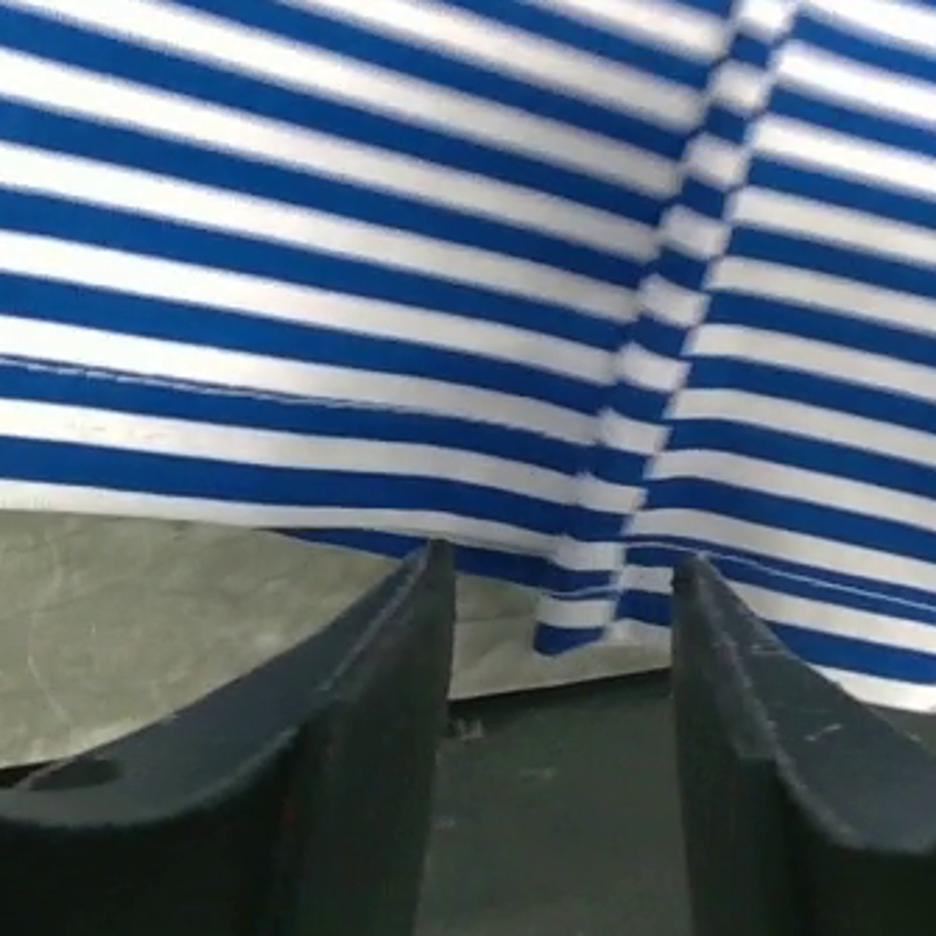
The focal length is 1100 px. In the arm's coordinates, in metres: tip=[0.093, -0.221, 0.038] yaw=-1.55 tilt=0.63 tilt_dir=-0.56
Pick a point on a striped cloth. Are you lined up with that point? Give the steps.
Striped cloth: at (588, 177)
Where the gripper would land if lowered vertically: (509, 508)
Offset right in the image ≈ 0.013 m
Offset up in the image ≈ 0.050 m
Image right, in the arm's axes = (cos(yaw), sin(yaw)) = (cos(-1.55), sin(-1.55)) = (0.021, -1.000)
Image up, in the arm's axes = (-sin(yaw), cos(yaw)) = (1.000, 0.021)
Move = offset right × image right + offset up × image up = 0.013 × (0.021, -1.000) + 0.050 × (1.000, 0.021) = (0.050, -0.012) m
Goal = tip + move = (0.093, -0.221) + (0.050, -0.012) = (0.143, -0.233) m
Length of the move = √(0.050² + (-0.012)²) = 0.051 m
Lined up (within 0.02 m)? 0.051 ≥ 0.02, so no
